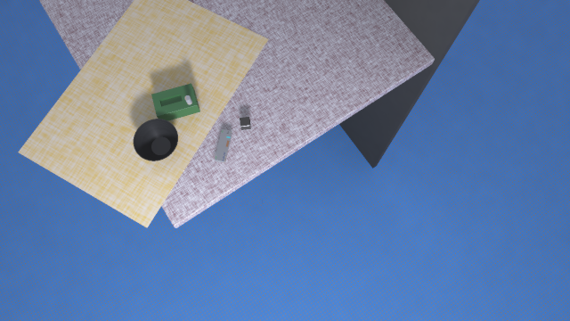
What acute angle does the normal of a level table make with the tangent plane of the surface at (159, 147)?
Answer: 90 degrees
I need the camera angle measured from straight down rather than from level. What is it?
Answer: 17 degrees
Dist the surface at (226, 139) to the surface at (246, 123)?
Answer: 0.06 m
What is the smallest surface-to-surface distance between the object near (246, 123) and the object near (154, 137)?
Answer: 0.14 m
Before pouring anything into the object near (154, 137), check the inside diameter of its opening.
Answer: 0.10 m
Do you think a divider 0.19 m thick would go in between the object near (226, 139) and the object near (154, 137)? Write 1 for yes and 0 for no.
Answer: 0
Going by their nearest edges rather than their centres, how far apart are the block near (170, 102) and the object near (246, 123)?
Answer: 0.10 m
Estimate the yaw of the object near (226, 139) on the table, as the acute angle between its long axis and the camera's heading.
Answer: 13 degrees
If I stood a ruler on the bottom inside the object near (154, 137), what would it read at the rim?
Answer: 0.04 m
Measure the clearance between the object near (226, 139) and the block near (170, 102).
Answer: 0.07 m
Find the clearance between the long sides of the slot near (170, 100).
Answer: 0.02 m
